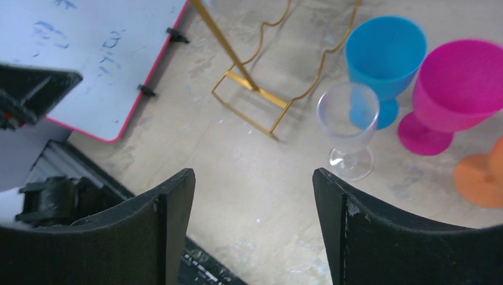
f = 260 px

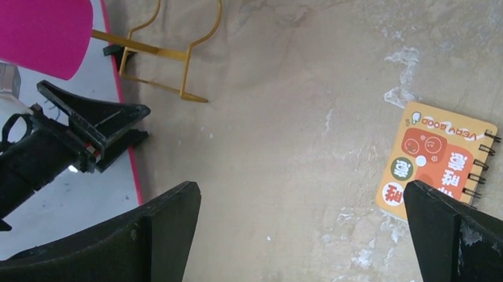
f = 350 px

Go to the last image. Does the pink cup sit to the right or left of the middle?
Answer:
Left
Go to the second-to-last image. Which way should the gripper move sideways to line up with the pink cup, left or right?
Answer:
Right
